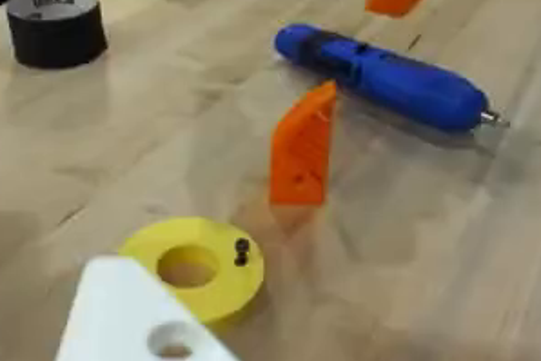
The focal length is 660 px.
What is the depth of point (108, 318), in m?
0.139
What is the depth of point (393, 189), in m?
0.477
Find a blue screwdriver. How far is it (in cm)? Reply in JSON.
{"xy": [422, 91], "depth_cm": 52.7}
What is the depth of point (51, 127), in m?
0.532
